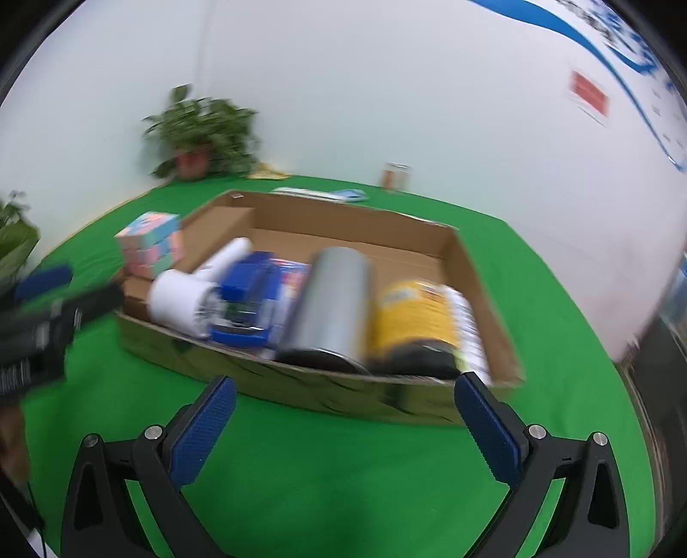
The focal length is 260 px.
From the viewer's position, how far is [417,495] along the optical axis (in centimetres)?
20.9

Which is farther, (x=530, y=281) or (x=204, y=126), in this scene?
(x=204, y=126)

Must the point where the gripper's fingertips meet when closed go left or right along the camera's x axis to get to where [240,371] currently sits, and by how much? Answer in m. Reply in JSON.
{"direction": "left", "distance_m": 0.102}

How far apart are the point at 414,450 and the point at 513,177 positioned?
1119 mm

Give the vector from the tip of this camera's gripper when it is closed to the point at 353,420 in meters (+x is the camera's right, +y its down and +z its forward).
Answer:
(0.009, 0.098, 0.142)

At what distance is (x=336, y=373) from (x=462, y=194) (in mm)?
1028

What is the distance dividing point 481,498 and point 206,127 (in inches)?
47.73

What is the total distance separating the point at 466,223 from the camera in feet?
2.861

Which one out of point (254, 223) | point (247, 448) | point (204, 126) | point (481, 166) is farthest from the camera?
point (481, 166)

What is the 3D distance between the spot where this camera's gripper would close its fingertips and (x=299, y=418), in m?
0.175

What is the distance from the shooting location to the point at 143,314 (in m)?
0.263

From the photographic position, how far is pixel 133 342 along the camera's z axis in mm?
252

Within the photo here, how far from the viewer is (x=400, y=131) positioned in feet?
2.820

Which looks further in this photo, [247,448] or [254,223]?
[254,223]

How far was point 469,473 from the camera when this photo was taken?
8.83 inches

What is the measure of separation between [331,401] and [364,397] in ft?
0.114

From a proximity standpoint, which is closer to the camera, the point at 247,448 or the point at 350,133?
the point at 247,448

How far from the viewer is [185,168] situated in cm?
83.8

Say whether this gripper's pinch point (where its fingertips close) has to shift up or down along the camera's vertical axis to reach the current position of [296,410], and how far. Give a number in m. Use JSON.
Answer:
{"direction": "down", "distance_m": 0.087}

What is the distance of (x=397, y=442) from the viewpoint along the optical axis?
0.258m

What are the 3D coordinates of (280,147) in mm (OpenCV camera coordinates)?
(-266, -635, 957)

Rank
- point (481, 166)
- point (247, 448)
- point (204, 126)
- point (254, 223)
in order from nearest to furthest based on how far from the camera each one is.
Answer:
1. point (247, 448)
2. point (254, 223)
3. point (204, 126)
4. point (481, 166)

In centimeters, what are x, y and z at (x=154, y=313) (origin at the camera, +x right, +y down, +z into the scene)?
(-21.4, 1.6, 24.4)

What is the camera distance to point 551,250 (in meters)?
1.014

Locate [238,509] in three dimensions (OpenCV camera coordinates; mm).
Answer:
(-99, 198, 175)

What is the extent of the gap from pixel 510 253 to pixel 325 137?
2.667 ft

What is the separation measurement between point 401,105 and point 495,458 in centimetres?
108.3
